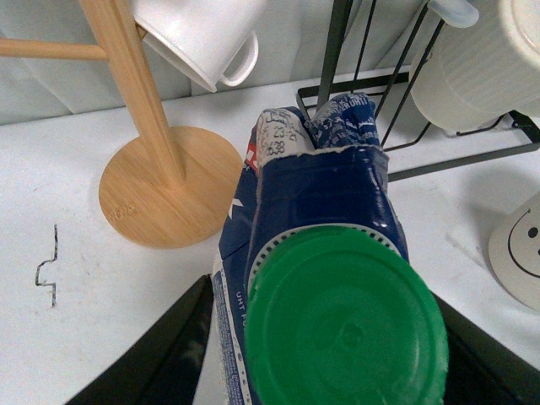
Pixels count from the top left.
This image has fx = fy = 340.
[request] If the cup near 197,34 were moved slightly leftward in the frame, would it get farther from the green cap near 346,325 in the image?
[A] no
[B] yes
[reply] B
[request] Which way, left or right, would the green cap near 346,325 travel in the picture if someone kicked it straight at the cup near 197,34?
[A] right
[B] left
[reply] B
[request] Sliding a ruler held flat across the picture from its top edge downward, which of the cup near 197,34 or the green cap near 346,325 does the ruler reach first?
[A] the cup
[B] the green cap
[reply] A
